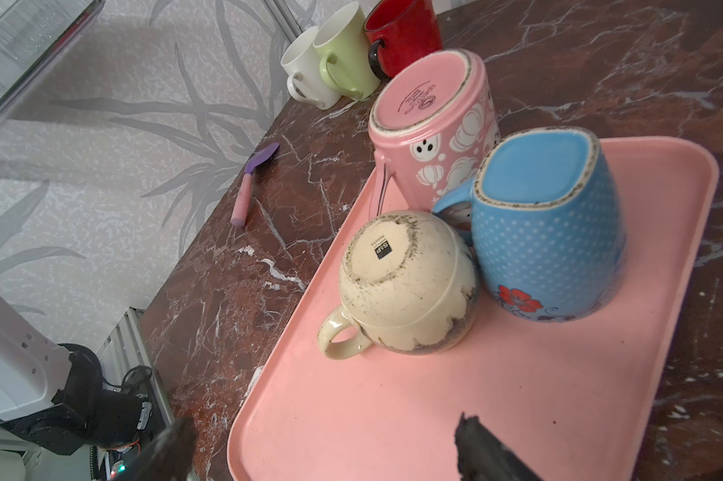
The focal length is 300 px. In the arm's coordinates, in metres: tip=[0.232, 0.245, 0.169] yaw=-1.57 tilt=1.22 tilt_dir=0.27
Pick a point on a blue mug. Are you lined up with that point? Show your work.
Blue mug: at (549, 232)
Going straight down, the gripper lands at: (454, 470)
Offset right in the picture ≈ 0.094 m
Offset up in the picture ≈ 0.081 m
Picture right, in the arm's axes = (cos(yaw), sin(yaw)) = (cos(-1.57), sin(-1.57)) = (0.001, -1.000)
Picture up, in the arm's axes = (-sin(yaw), cos(yaw)) = (1.000, 0.001)
Move = offset right × picture right + offset up × picture up = 0.094 × (0.001, -1.000) + 0.081 × (1.000, 0.001) = (0.081, -0.094) m
Target = tip + move = (0.232, 0.245) + (0.081, -0.094) = (0.313, 0.151) m
Distance to move = √(0.081² + (-0.094)²) = 0.124 m
Lined up (within 0.02 m)? 0.124 ≥ 0.02, so no
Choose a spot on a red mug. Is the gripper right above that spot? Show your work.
Red mug: at (400, 24)
Going straight down, the gripper lands at: (454, 470)
Offset right in the picture ≈ 0.079 m (measured in the arm's xy plane; from this camera angle, the point appears left of the landing spot)
Offset up in the picture ≈ 0.433 m
Picture right, in the arm's axes = (cos(yaw), sin(yaw)) = (cos(-1.57), sin(-1.57)) = (0.001, -1.000)
Picture up, in the arm's axes = (-sin(yaw), cos(yaw)) = (1.000, 0.001)
Move = offset right × picture right + offset up × picture up = 0.079 × (0.001, -1.000) + 0.433 × (1.000, 0.001) = (0.433, -0.079) m
Target = tip + move = (0.232, 0.245) + (0.433, -0.079) = (0.665, 0.166) m
Distance to move = √(0.433² + (-0.079)²) = 0.440 m
Lined up (within 0.02 m)? 0.440 ≥ 0.02, so no
